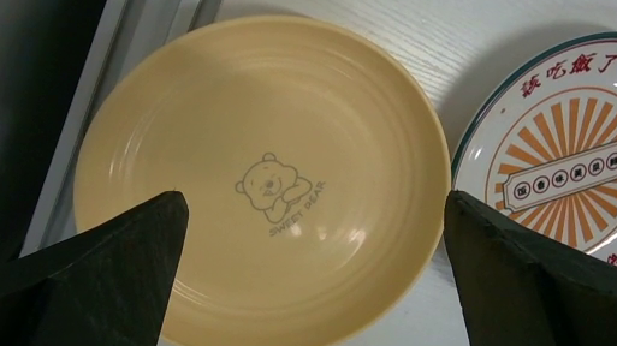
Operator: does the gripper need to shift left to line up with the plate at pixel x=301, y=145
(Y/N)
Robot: Y.
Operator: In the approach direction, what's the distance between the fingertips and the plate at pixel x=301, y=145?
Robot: 88 mm.
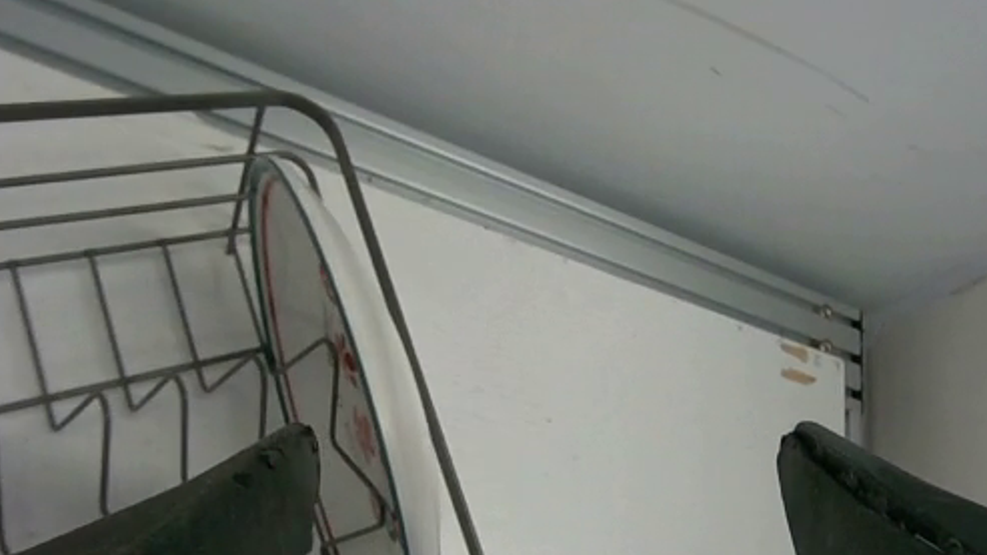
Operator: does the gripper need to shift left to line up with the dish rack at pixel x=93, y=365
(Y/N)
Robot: Y.
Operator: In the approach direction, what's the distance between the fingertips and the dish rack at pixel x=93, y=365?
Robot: 134 mm.
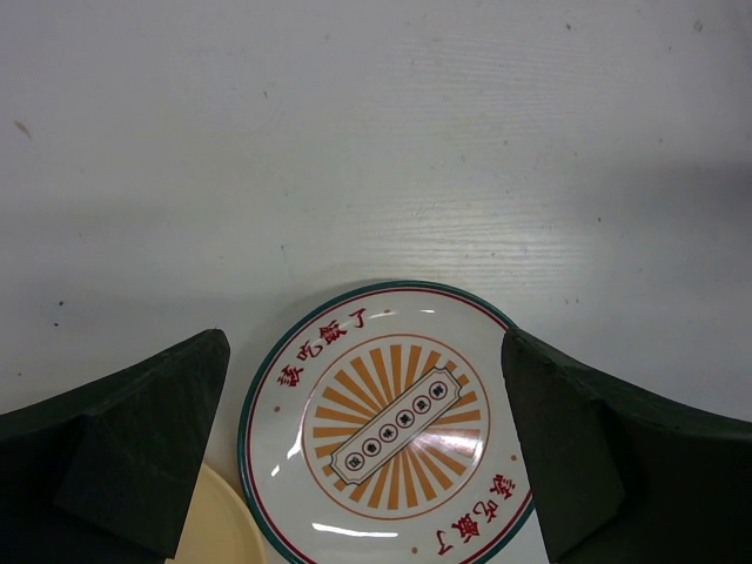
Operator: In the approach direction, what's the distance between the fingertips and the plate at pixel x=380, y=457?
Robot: 21 mm.
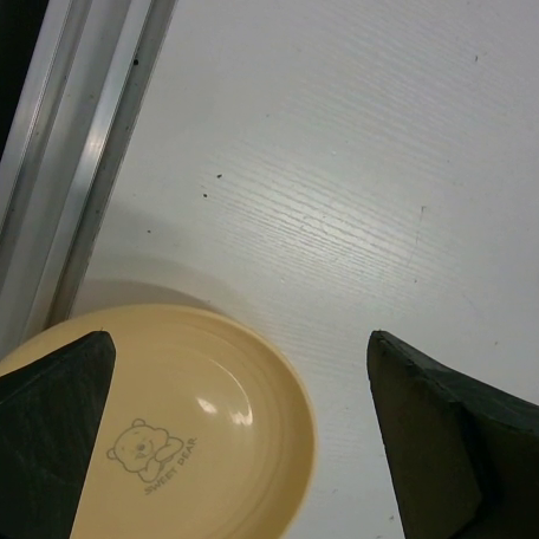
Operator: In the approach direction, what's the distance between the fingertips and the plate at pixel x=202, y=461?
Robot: 15 mm.
